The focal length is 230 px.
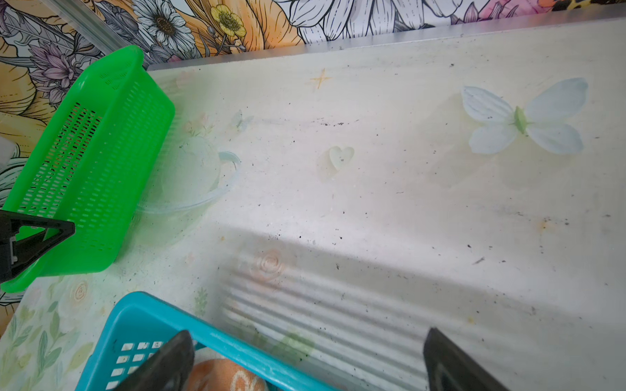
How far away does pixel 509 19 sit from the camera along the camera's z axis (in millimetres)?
311

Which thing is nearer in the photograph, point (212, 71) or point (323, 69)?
point (323, 69)

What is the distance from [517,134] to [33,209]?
717mm

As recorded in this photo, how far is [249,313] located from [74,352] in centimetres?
33.2

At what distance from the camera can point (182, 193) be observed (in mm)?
388

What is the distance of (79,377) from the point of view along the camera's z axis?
1.089 feet

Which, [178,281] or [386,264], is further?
[178,281]

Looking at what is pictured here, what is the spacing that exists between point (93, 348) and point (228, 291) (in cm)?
25.7

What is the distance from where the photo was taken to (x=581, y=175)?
0.21 metres

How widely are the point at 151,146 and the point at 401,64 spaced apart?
1.399 ft

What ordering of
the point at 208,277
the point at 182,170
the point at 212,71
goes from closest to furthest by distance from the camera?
the point at 208,277 → the point at 182,170 → the point at 212,71

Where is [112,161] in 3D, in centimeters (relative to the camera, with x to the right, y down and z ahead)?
(-30.9, -4.9, 35.5)

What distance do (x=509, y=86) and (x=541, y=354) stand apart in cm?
24.4

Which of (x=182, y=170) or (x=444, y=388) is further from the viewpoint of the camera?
(x=182, y=170)

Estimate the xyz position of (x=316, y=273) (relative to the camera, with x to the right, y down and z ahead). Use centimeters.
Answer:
(0.3, 8.5, 26.4)

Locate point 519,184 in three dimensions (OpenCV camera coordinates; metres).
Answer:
(0.197, -0.009, 0.228)

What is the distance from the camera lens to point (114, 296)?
36.4 centimetres

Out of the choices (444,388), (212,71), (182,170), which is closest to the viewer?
(444,388)

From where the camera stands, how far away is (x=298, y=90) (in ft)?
1.24

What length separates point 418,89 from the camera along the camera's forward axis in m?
0.30

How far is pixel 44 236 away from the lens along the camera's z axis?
10.90 inches

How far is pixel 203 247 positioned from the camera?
333mm

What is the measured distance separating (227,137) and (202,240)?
0.545 feet
